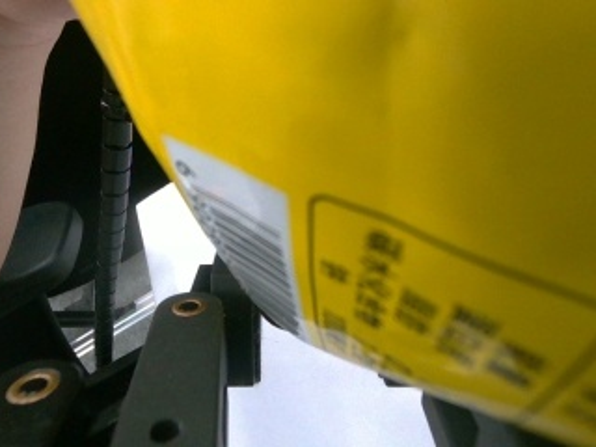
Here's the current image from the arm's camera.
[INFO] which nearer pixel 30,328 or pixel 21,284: pixel 21,284
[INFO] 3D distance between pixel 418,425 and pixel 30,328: 10.7 inches
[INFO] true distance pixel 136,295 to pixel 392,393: 46.9 inches
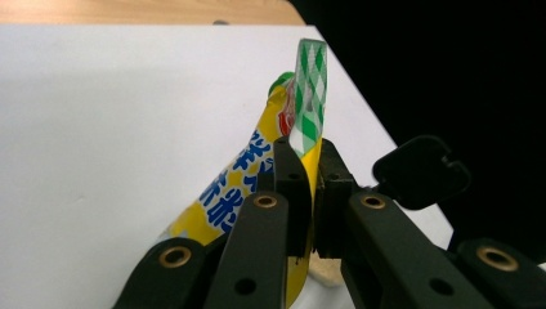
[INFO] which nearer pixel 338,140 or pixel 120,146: pixel 120,146
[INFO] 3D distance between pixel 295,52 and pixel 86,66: 12.9 inches
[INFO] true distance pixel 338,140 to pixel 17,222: 15.3 inches
